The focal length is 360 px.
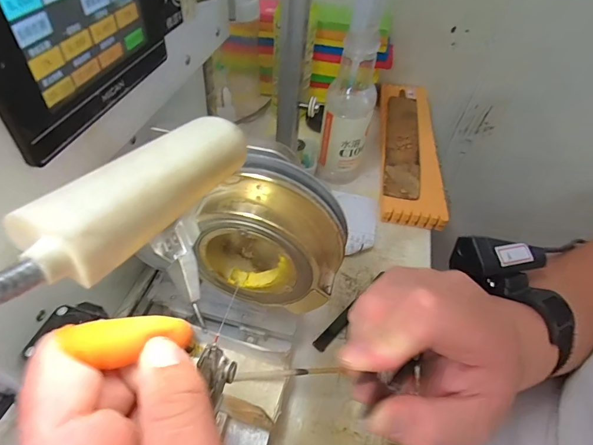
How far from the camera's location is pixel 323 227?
223 mm

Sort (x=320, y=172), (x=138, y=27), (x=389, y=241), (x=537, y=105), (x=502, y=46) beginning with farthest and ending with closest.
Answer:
(x=537, y=105)
(x=502, y=46)
(x=320, y=172)
(x=389, y=241)
(x=138, y=27)

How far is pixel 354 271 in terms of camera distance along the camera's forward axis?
415mm

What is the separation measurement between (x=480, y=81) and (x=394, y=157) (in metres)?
0.245

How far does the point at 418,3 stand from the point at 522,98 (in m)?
0.238

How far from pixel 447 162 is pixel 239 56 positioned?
1.489 ft

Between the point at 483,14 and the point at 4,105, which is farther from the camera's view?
the point at 483,14

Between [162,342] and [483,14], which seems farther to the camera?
[483,14]

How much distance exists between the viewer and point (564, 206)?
0.787m

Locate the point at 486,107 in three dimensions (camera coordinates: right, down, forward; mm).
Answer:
(325, -197, 645)

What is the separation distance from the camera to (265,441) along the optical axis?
10.67 inches

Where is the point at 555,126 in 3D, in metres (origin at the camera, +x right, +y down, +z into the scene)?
(0.444, -0.164, 0.654)

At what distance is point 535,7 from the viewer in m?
0.504

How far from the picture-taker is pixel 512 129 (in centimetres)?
66.7

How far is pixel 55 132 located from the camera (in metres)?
0.169

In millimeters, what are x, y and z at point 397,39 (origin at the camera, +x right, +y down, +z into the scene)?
(164, -299, 609)

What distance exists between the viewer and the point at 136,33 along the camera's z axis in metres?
0.220

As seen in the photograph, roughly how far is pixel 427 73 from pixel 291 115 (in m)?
0.363

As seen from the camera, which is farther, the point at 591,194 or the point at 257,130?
the point at 591,194

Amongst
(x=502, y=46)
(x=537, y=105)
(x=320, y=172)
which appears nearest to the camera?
(x=320, y=172)

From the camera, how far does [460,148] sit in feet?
2.342

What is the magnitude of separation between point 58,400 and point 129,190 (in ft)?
0.248

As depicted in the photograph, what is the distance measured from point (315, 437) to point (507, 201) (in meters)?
0.711
